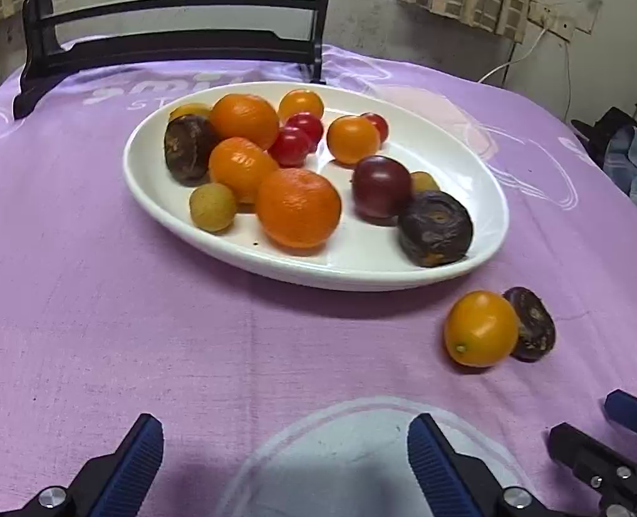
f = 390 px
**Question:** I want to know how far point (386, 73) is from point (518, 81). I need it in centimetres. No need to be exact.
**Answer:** 82 cm.

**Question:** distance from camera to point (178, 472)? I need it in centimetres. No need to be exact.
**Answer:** 12 cm.

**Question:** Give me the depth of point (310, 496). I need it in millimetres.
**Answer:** 124 mm.

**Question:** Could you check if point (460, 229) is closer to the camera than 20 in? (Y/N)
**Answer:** Y.

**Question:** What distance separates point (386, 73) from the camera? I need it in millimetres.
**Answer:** 486 mm.

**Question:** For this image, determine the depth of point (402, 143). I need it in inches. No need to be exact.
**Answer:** 13 in.

